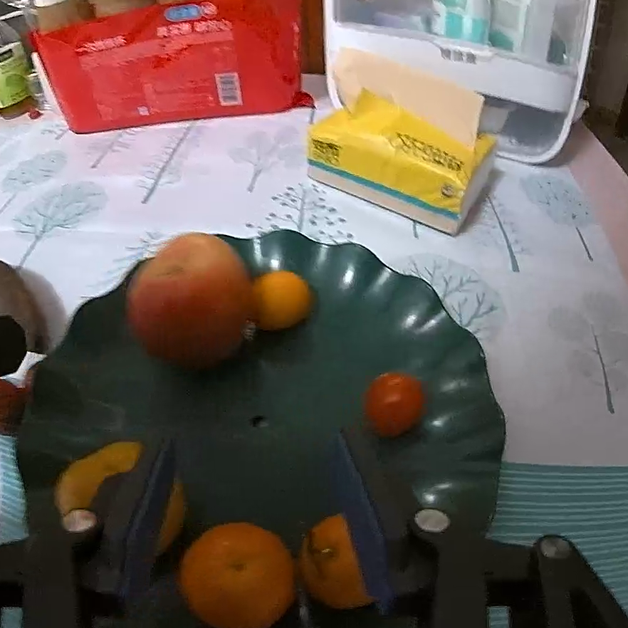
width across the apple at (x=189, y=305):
6.3 centimetres
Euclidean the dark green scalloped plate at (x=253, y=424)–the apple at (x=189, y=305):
6.8 centimetres
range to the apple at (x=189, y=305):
19.4 centimetres
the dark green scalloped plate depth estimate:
21.4 centimetres
